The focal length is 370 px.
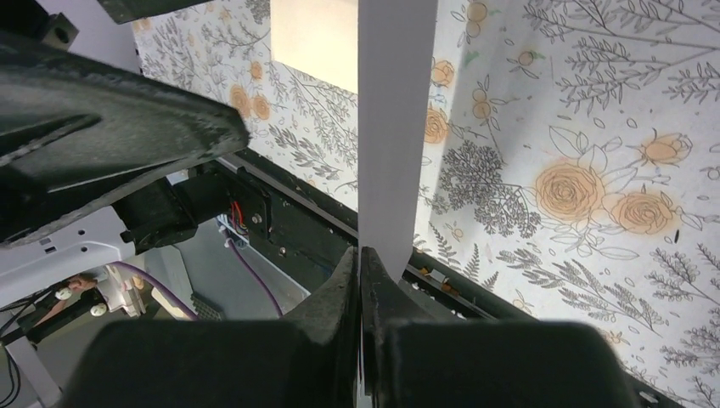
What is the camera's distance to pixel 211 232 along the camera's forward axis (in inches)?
24.94

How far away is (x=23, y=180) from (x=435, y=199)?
0.843ft

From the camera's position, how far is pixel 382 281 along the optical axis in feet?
0.337

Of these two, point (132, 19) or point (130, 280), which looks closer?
point (132, 19)

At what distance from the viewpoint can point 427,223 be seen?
321mm

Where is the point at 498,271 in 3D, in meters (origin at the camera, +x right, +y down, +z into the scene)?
(0.109, 0.051, 0.294)

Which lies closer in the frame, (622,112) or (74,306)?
(622,112)

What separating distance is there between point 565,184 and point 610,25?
92mm

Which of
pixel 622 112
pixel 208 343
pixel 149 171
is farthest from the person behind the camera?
pixel 622 112

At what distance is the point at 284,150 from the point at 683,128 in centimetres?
33.9

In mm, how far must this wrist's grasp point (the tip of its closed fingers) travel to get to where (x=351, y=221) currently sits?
239

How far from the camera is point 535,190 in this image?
0.250 meters

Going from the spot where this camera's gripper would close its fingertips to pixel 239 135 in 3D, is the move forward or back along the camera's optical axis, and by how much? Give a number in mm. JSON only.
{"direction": "back", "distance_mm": 47}

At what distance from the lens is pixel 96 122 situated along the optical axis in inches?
3.55

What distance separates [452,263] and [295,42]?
0.230 meters

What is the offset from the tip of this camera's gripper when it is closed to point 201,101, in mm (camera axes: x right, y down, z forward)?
(-41, -46, -55)

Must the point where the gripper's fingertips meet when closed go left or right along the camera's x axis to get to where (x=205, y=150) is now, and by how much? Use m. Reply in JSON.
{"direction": "left", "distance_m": 0.044}

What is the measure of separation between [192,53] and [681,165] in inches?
19.60

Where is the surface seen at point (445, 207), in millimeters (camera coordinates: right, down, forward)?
(67, 0, 303)

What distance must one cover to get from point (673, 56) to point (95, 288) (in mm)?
1568

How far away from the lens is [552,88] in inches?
8.63

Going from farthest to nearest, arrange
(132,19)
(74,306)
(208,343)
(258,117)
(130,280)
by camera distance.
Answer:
(74,306), (130,280), (258,117), (132,19), (208,343)

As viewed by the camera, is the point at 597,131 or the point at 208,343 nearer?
the point at 208,343

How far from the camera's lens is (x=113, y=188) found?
10.6cm

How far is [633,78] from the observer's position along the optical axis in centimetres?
19.3

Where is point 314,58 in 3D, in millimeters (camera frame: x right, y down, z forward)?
(-41, -125, 306)

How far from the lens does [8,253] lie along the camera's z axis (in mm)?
345
